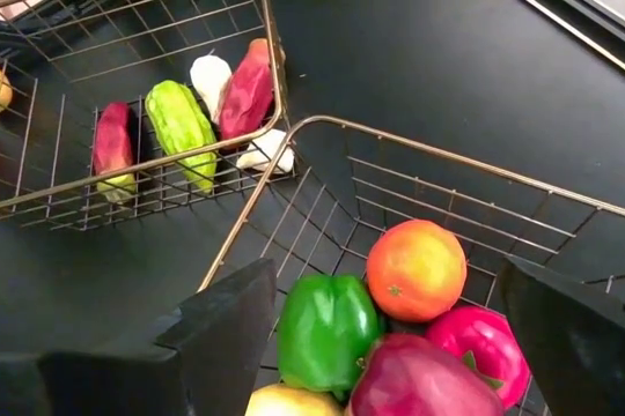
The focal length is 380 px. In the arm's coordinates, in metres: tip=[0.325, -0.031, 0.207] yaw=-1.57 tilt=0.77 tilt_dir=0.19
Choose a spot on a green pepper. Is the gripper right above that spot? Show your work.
Green pepper: pixel (325, 329)
Spot straight below the gripper: (416, 323)
Gap right in the picture ≈ -0.058 m
Gap up in the picture ≈ -0.005 m
Picture right, in the arm's axes = (cos(yaw), sin(yaw)) = (cos(-1.57), sin(-1.57)) = (0.001, -1.000)
Picture up, in the arm's axes = (-sin(yaw), cos(yaw)) = (1.000, 0.001)
Move = gap right × picture right + gap up × picture up = -0.058 × (0.001, -1.000) + (-0.005) × (1.000, 0.001) = (-0.005, 0.058) m
Target = tip + move = (0.325, -0.031) + (-0.005, 0.058) = (0.320, 0.027) m
Distance to move = √((-0.005)² + 0.058²) = 0.058 m
Lined up (within 0.02 m)? 0.058 ≥ 0.02, so no
